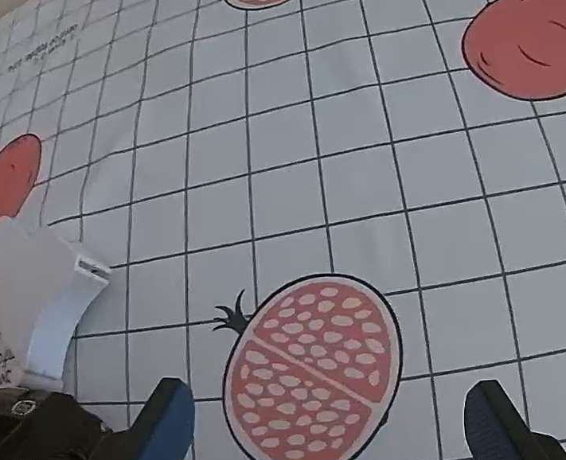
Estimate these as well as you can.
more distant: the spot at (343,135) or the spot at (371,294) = spot at (343,135)
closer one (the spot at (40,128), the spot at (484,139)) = spot at (484,139)
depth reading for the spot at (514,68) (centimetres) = 17.8
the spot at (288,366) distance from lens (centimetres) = 16.5
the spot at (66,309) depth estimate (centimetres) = 18.4
